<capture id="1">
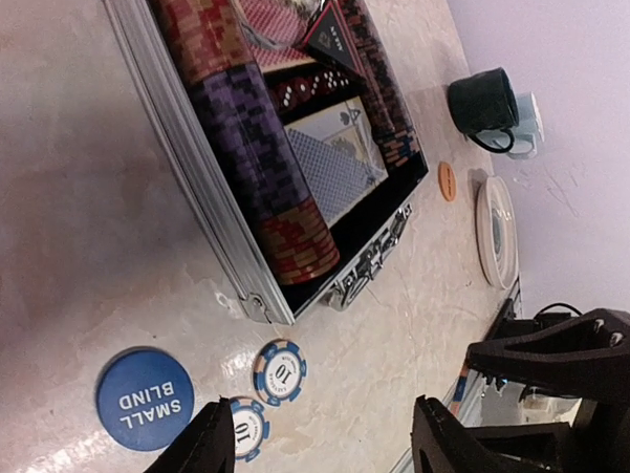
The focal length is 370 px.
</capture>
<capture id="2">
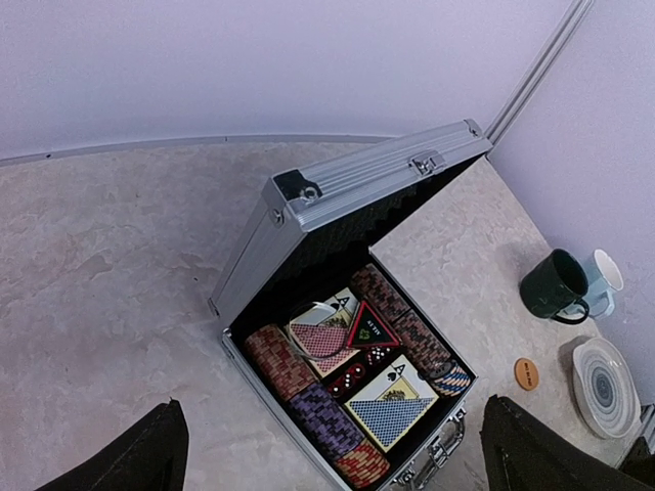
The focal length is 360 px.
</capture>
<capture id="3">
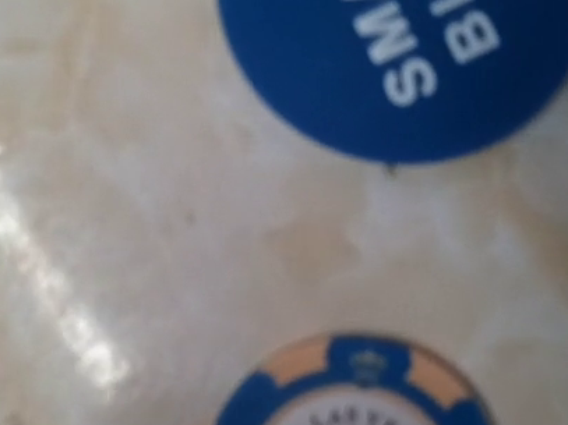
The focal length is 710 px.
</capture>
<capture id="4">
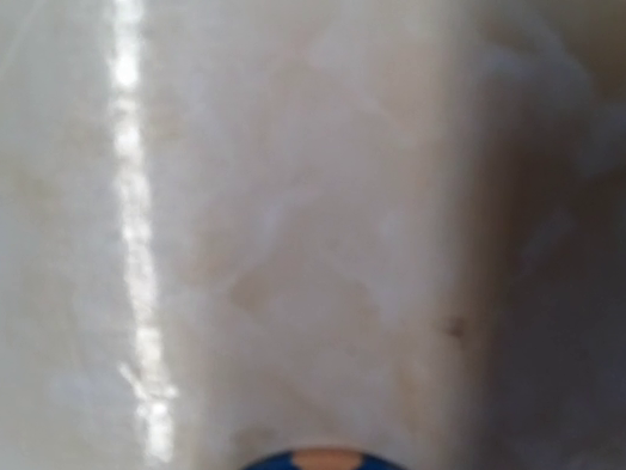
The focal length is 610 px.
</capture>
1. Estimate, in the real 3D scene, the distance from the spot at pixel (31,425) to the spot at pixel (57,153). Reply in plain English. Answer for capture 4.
roughly 45 mm
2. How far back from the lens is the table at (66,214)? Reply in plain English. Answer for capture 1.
About 129 mm from the camera.
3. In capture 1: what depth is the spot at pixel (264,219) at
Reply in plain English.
Its depth is about 167 mm.
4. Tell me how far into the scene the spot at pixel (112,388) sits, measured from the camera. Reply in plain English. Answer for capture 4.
Maybe 88 mm.
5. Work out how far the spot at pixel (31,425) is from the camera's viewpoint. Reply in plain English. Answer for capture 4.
About 91 mm from the camera.
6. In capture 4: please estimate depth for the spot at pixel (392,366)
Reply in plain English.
Estimated at 85 mm.
